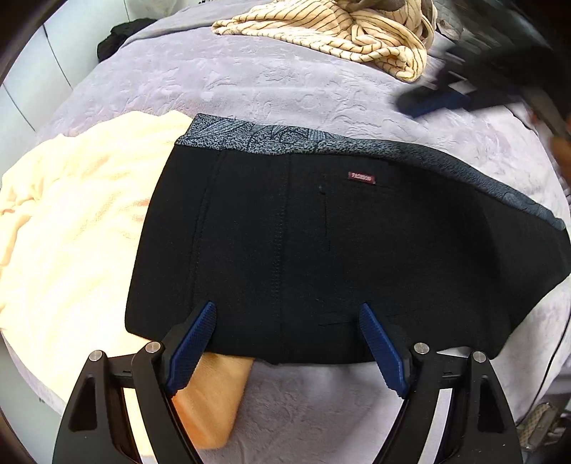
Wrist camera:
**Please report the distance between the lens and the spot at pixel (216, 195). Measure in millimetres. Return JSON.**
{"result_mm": 136}

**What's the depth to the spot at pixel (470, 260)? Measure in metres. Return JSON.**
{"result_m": 0.128}

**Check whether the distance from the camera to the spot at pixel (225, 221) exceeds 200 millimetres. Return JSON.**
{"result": false}

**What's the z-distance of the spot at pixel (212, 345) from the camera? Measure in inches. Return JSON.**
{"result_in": 4.0}

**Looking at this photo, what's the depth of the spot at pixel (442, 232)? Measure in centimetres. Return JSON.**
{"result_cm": 13.5}

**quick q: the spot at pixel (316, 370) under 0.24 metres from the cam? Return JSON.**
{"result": true}

